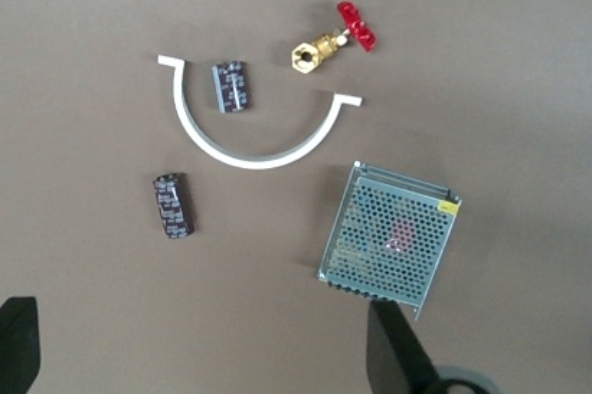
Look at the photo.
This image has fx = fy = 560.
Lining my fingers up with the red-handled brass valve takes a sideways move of 7.8 centimetres right.
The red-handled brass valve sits 51.9 centimetres from the camera.
